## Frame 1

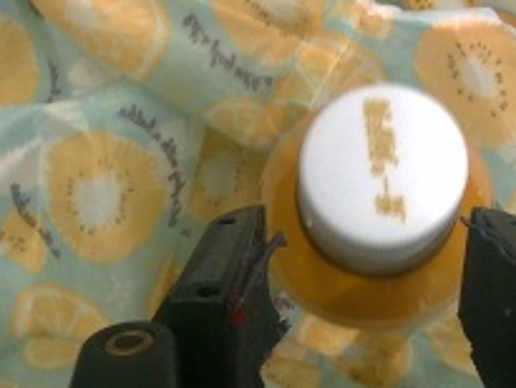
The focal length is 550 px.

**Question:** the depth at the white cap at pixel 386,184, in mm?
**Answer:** The white cap at pixel 386,184 sits about 87 millimetres away.

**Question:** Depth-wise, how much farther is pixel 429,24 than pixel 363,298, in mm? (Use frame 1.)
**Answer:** by 83 millimetres

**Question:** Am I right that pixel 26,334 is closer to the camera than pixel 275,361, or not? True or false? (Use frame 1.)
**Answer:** False.

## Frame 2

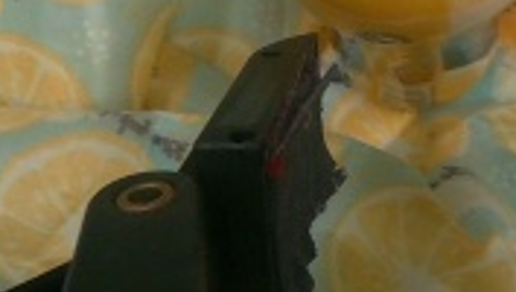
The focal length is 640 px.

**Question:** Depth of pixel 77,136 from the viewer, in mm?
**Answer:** The depth is 186 millimetres.

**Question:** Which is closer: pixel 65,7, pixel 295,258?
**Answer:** Pretty sure it's pixel 295,258.

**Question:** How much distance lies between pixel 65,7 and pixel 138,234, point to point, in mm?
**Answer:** About 143 millimetres.

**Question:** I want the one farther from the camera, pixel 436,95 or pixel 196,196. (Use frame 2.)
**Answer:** I think pixel 436,95.

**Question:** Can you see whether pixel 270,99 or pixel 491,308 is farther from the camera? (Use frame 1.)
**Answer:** I'd go with pixel 270,99.

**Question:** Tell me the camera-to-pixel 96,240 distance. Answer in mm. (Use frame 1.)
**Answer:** Its depth is about 207 millimetres.

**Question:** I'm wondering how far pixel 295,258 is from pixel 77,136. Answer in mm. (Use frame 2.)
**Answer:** It comes to 114 millimetres.

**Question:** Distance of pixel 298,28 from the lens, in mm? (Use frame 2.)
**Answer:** I'd say 218 millimetres.

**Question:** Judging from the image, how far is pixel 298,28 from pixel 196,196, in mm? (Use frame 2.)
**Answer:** Close to 153 millimetres.

